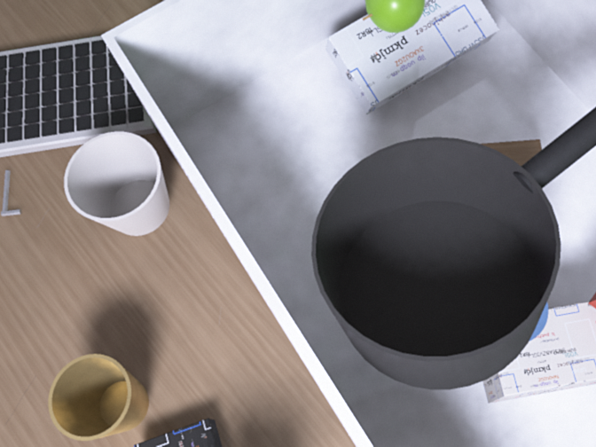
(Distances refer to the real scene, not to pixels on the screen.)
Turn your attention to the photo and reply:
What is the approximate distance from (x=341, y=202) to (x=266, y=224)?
0.18 m

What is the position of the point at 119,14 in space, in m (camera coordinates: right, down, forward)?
(-0.210, -0.246, 0.783)

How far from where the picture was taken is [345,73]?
692 mm

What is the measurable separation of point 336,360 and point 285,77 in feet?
1.03

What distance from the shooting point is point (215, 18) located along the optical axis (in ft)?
2.02

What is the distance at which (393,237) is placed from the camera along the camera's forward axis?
1.841 feet

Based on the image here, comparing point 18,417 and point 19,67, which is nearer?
point 18,417

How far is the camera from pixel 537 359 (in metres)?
0.53

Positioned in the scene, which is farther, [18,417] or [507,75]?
[507,75]

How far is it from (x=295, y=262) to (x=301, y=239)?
25 millimetres

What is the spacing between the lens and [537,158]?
18.24 inches

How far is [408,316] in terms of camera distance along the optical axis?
1.731ft

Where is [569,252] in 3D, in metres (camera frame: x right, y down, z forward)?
(0.265, 0.028, 0.635)

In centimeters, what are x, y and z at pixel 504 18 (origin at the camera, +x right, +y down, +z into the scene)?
(23.1, -23.0, 73.2)

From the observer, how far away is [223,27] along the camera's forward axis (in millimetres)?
631

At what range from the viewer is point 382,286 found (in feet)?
1.78

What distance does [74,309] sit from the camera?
0.66 m

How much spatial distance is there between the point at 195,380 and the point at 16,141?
327 millimetres

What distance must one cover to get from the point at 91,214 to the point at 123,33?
174mm

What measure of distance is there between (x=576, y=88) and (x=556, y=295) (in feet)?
0.74
